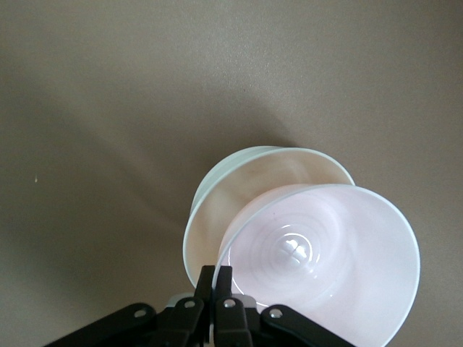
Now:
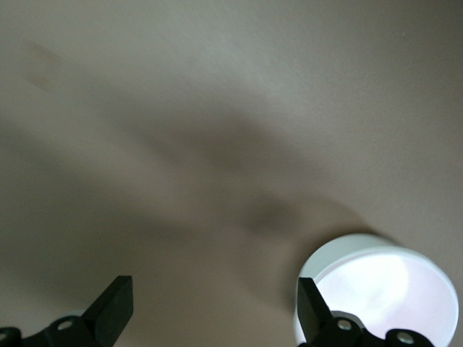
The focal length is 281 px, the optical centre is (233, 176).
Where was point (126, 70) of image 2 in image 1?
out of view
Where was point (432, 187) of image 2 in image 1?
[411, 123]
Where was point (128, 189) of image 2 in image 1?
[73, 65]
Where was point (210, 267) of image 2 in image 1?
[153, 177]
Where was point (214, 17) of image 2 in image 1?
out of view
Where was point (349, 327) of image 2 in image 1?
on the gripper
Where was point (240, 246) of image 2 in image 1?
[190, 157]
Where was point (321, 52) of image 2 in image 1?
out of view
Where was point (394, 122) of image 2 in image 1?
[381, 36]
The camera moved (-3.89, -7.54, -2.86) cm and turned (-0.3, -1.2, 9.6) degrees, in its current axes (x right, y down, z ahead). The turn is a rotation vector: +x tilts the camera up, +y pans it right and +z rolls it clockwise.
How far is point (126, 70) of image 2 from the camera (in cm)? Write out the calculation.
In image 1: out of view, so can't triangulate
Estimated depth: about 21.6 cm
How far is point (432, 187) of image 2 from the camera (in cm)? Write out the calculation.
In image 1: (411, 123)
Lens distortion: small
Without the rotation = (411, 123) rotated by (0.3, 1.2, -9.6) degrees = (408, 91)
Parallax in y = 91 - 187 = -96 px
Pixels from centre = 91 - 176 = -85 px
Depth = (focal length * move down - pixels from centre * move ahead) / parallax = (281 * (-7.54) - (-85) * (-2.86)) / (-96) = (-2118.74 - 243.1) / (-96) = -2361.84 / (-96) = 24.6 cm
